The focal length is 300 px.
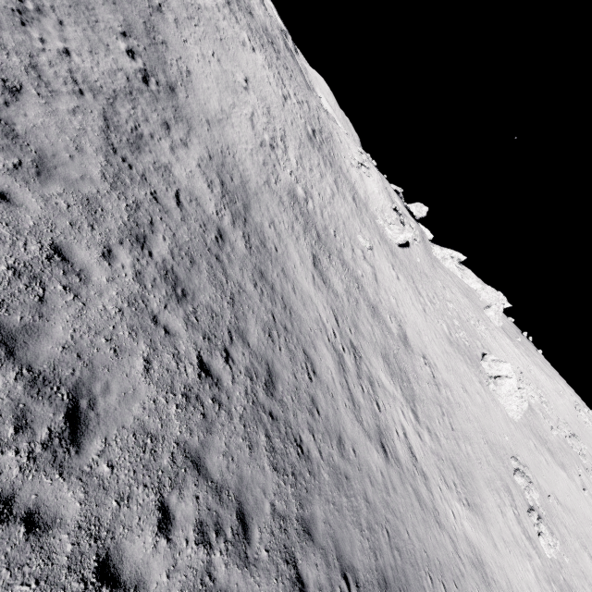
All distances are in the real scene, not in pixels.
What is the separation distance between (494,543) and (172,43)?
3361 centimetres

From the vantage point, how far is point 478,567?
15414mm

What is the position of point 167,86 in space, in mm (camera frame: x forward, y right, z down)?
(13609, -5890, -9633)

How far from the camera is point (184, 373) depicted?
729 centimetres

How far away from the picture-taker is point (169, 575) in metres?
5.02

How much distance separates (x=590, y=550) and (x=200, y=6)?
175ft

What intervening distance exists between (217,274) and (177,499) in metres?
6.69

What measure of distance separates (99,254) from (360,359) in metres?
14.3

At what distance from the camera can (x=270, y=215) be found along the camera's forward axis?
17094 millimetres

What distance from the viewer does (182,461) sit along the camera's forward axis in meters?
6.17

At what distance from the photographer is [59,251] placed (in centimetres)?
625

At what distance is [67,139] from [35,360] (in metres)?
6.23

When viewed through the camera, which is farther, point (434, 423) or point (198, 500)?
point (434, 423)

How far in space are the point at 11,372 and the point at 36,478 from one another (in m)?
1.66

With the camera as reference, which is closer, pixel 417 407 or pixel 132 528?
pixel 132 528

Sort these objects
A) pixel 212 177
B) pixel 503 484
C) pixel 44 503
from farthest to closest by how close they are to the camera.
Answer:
pixel 503 484, pixel 212 177, pixel 44 503

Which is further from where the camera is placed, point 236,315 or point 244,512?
point 236,315

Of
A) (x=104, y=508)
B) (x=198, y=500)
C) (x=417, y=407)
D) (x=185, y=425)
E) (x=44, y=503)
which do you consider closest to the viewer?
(x=44, y=503)

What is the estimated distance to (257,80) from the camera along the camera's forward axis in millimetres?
24922

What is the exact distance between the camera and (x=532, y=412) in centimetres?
3528

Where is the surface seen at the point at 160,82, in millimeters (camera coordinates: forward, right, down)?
(13203, -6045, -9510)

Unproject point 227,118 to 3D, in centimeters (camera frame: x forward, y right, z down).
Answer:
(1756, -409, -1051)

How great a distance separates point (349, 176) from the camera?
1419 inches
